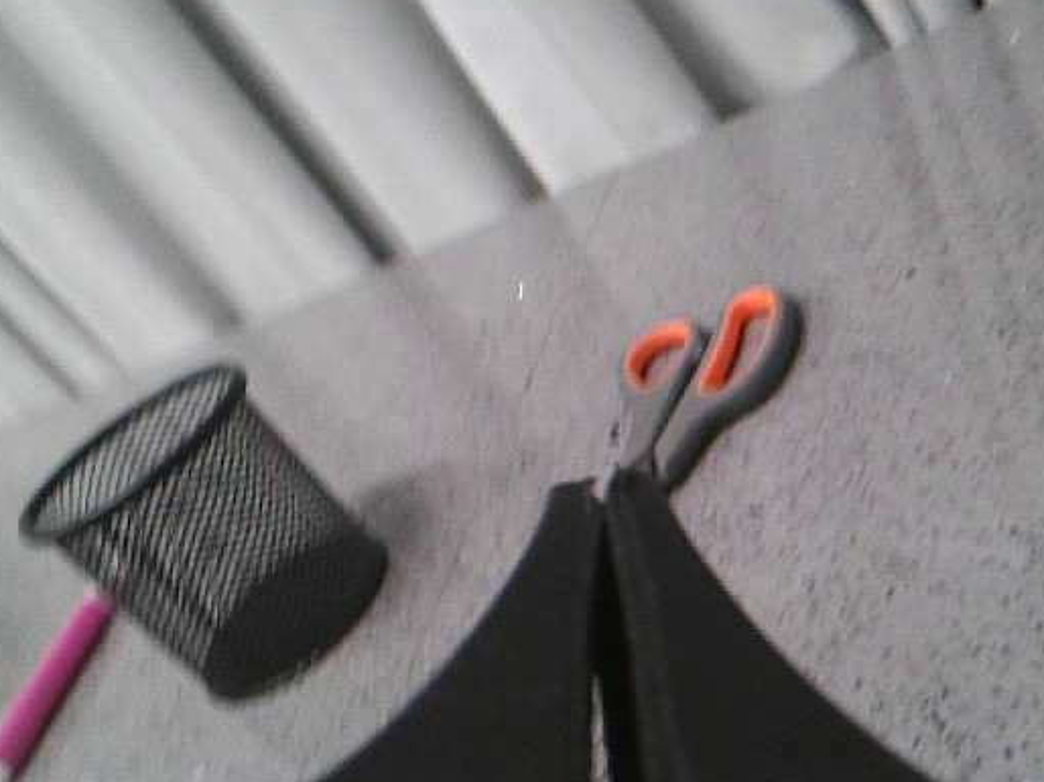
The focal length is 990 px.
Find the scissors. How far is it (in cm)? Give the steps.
Location: (691, 388)
Opposite edges: (626, 441), (779, 292)
Size in pixels = √((779 - 626)² + (441 - 292)²) = 214 px
True size ≈ 8.5 cm
Depth = focal length · true size / size in pixels = 990 · 8.5 / 214 = 39.3 cm
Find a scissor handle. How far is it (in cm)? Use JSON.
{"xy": [736, 378], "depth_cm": 37.4}
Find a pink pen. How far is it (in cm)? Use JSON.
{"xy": [15, 740], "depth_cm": 40.4}
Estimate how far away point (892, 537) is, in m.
0.27
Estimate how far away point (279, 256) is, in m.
0.75
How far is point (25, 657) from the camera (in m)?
0.48
